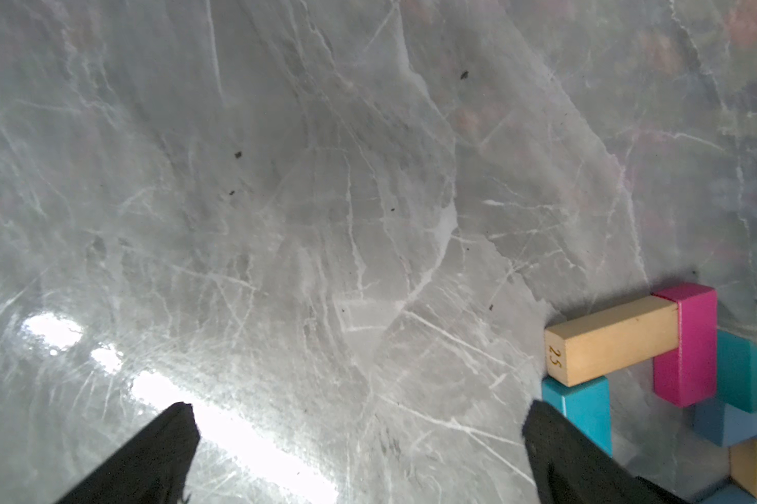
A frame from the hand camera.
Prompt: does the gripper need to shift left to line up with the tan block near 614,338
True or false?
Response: false

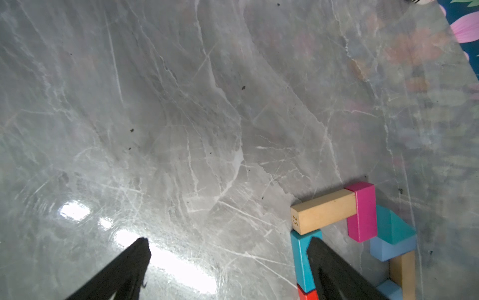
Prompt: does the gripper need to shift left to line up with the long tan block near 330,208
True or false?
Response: false

